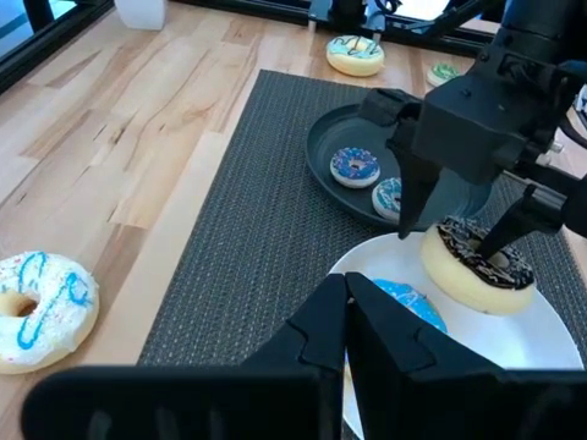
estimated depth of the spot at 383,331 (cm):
7.1
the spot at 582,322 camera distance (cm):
32.2
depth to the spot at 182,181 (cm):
38.7
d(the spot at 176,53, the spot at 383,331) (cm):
57.3
